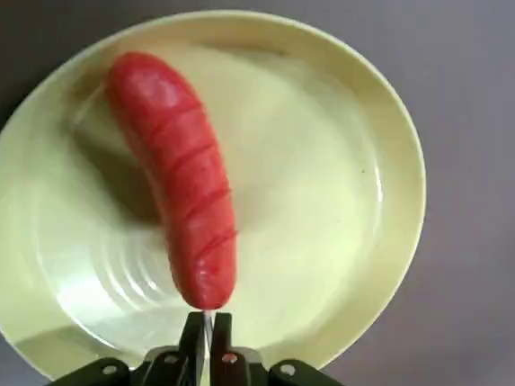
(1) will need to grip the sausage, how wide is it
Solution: 0.026 m
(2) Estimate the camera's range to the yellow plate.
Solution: 0.166 m
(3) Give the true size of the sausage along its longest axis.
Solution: 0.089 m
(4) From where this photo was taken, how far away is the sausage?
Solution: 0.113 m
